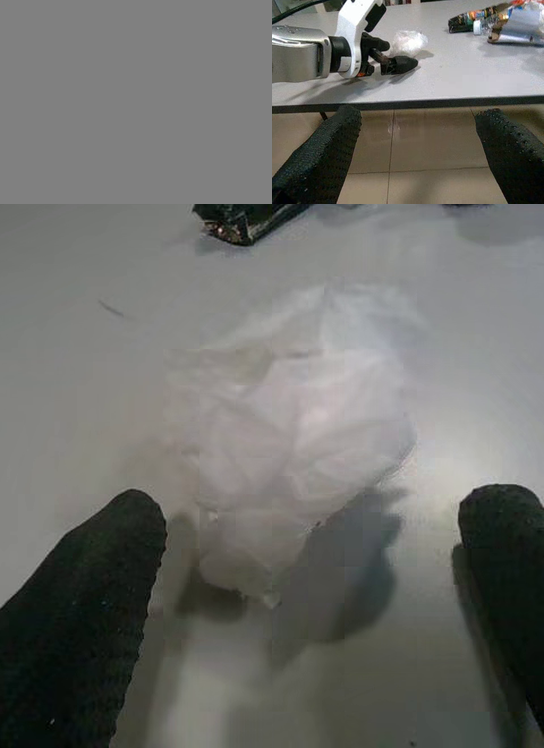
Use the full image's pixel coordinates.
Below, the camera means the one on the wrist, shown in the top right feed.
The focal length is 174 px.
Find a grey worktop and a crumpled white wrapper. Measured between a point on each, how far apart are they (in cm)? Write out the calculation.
Grey worktop: at (451, 81), depth ≈ 26.1 cm
Crumpled white wrapper: at (408, 41), depth ≈ 29.4 cm
Offset in the image plane ≈ 9.5 cm
Depth offset = 29.4 - 26.1 = 3.3 cm
Total distance = √(offset in the image plane² + depth offset²) = √(9.5² + 3.3²) = 10.1 cm
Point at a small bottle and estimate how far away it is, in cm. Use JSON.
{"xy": [486, 25], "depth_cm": 38.2}
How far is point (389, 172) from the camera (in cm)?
89.3
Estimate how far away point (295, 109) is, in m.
0.248
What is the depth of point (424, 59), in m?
0.326
